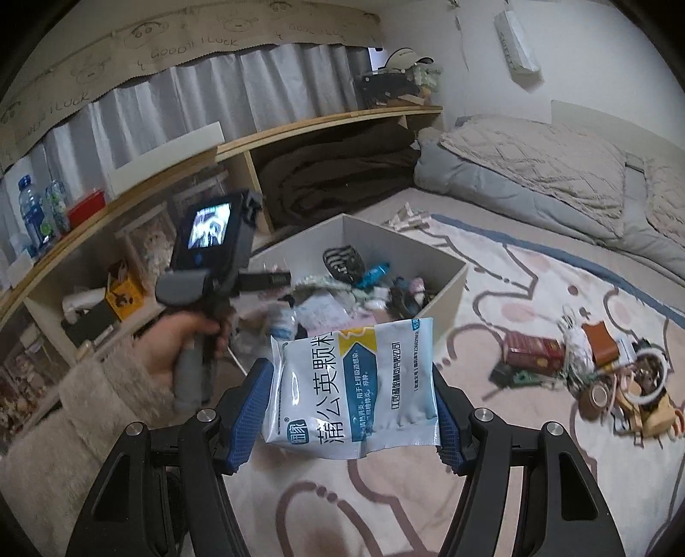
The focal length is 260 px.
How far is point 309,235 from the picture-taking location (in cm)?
45.7

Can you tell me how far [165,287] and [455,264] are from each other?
359 millimetres

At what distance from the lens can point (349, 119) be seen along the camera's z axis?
721 millimetres

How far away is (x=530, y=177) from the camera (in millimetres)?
610

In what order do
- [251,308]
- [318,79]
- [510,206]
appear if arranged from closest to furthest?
[251,308] → [510,206] → [318,79]

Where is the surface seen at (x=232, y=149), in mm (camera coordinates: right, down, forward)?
(-272, -352, 530)

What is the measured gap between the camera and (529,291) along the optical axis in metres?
0.406

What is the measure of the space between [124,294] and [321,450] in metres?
0.710

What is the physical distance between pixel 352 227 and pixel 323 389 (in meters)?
0.419

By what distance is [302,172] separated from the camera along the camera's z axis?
0.614 m

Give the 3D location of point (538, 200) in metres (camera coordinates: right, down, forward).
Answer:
(0.583, -0.285, 0.602)

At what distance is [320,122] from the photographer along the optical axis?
0.655 metres

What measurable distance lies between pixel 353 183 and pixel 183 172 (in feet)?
1.540

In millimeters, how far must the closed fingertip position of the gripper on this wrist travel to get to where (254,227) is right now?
183

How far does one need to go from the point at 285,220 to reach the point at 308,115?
0.603 metres

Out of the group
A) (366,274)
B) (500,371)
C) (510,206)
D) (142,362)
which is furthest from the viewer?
(510,206)

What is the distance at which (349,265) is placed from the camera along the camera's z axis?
448mm

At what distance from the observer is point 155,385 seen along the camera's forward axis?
0.571 ft

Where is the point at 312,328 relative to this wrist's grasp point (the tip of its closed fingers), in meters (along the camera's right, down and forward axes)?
(-0.046, 0.010, 0.231)

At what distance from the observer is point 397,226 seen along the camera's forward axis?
617mm

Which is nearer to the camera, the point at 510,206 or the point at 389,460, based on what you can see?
the point at 389,460

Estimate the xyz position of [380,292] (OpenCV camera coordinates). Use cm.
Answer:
(5.6, -0.4, 40.9)

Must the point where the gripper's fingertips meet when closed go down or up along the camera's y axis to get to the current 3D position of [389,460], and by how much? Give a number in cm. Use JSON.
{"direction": "down", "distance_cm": 14.5}

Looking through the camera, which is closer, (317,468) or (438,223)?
(317,468)

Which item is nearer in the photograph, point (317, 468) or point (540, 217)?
point (317, 468)

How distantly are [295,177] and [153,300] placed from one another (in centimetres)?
49.9

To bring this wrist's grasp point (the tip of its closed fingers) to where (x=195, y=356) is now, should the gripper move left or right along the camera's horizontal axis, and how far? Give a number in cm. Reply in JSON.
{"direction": "left", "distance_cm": 13.5}
